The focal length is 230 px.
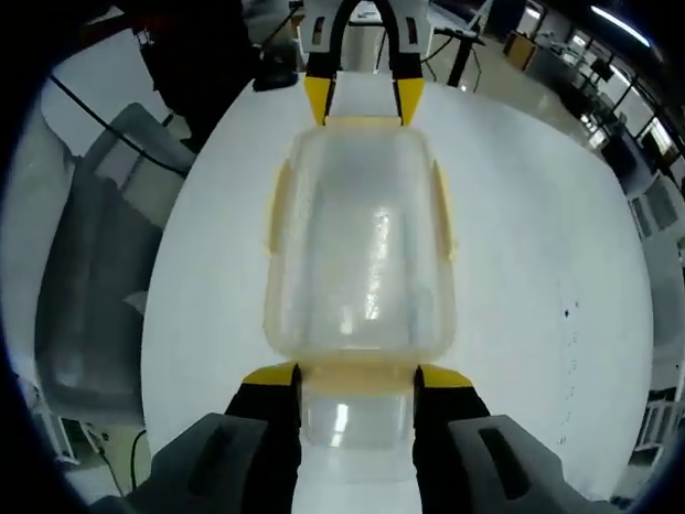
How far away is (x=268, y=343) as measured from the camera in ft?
0.682

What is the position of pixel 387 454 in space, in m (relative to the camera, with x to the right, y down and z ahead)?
(0.043, 0.200, 0.170)

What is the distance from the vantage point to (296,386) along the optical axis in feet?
0.287

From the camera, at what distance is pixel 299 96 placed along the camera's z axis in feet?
1.178

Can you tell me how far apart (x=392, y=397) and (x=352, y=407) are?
0.040 metres

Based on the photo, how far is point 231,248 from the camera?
0.827 ft

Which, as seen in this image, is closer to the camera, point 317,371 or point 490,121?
point 317,371

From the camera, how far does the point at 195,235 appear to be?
0.260 meters

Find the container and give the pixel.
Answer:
(360, 259)

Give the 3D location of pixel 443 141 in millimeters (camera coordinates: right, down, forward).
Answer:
(156, -182, 309)

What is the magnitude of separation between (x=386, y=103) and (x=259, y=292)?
36.9 centimetres

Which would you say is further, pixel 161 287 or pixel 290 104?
pixel 290 104

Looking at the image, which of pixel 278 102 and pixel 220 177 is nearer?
pixel 220 177

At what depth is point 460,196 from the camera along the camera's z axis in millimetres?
271

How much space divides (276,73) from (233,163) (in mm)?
257

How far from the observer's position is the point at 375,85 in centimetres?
37.2

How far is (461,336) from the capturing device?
8.31 inches

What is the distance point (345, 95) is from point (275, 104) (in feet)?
0.429
